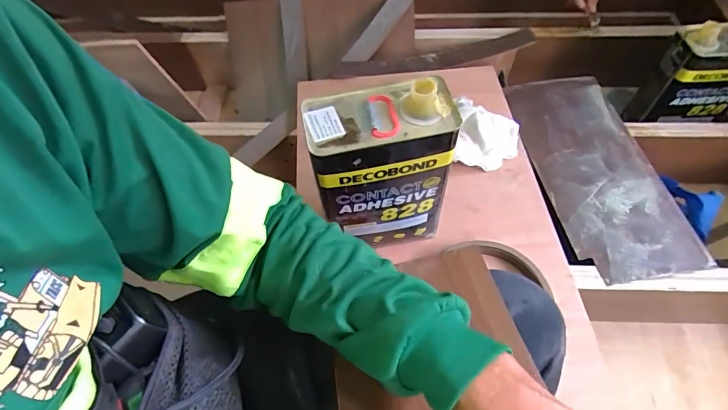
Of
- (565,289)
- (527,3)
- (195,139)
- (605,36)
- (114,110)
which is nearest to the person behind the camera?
(114,110)

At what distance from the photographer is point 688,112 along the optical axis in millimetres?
795

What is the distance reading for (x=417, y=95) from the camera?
426 mm

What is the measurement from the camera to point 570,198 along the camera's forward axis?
0.658 m

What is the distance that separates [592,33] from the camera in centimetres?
81.9

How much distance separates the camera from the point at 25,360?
198mm

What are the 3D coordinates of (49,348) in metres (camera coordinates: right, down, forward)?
(-0.159, 0.072, 0.208)

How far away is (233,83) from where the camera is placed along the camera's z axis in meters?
1.016

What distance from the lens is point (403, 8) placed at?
80.5 cm

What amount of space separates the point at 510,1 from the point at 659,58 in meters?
0.338

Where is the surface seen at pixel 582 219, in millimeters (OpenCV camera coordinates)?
(346, 23, 641)

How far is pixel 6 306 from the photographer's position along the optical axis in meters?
0.195

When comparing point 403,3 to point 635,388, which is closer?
point 635,388

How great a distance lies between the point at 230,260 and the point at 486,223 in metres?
0.445

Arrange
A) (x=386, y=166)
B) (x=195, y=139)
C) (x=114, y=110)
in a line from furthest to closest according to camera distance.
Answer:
(x=386, y=166) > (x=195, y=139) > (x=114, y=110)

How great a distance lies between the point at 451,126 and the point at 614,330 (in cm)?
52.7

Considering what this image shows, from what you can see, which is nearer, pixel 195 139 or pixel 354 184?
pixel 195 139

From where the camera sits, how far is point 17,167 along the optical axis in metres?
0.192

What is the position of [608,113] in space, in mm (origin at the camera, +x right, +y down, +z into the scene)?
(450, -168, 746)

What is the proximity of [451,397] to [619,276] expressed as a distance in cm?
47.6

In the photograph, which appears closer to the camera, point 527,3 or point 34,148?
point 34,148

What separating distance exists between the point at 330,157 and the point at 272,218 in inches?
4.44

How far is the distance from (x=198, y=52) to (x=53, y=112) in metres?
0.883
